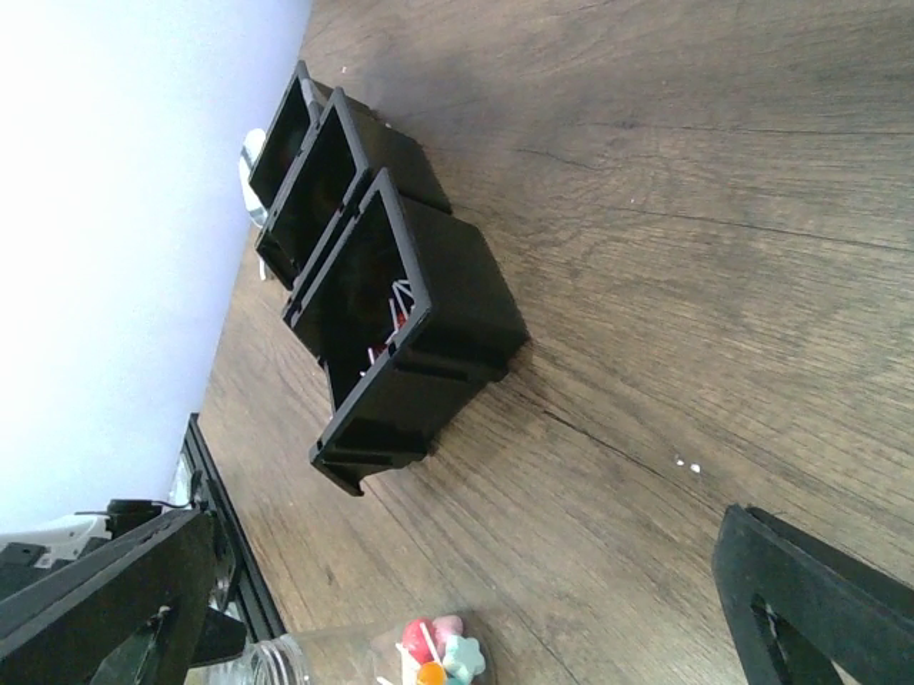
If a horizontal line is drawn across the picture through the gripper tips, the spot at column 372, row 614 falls below it.
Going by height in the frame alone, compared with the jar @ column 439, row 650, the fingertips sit higher.
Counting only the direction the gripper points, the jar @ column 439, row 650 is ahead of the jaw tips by 0.123 meters.
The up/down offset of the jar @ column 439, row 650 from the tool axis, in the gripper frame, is 0.198 meters down.
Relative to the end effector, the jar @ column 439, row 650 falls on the left.
